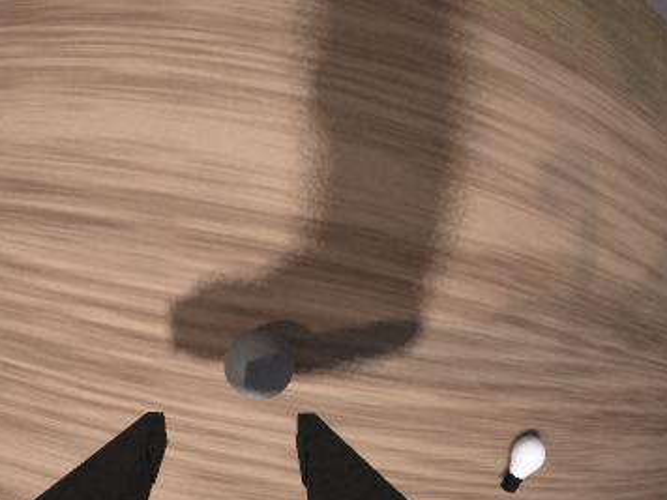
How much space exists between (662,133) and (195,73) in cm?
39.6

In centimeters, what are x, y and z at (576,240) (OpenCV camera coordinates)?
(19.2, -1.4, 28.9)

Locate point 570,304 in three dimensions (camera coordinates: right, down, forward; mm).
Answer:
(194, 36, 296)

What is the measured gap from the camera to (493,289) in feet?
0.920

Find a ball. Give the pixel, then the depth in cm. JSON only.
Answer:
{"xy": [259, 364], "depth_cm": 21.6}

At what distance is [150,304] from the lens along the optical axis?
240 millimetres

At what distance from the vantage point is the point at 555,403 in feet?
1.016

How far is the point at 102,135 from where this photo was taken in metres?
0.220

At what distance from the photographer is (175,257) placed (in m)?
0.239

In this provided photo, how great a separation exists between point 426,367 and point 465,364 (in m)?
0.032

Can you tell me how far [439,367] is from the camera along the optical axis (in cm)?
28.2

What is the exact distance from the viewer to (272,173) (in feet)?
0.797

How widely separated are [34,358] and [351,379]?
0.228m

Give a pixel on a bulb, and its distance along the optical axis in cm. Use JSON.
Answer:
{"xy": [523, 461], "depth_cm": 28.2}

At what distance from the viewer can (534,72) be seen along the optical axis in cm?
26.5

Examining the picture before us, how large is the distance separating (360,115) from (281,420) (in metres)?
0.209
